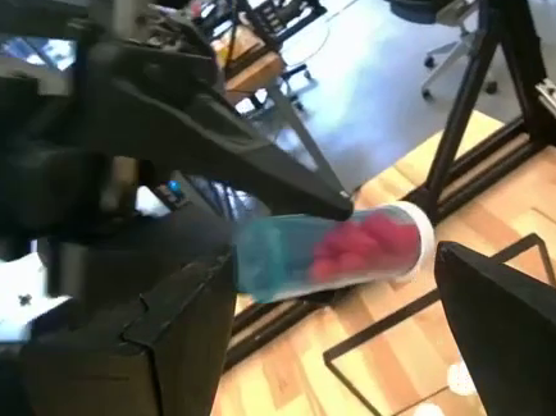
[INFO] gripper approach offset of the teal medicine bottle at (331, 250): 0.5 centimetres
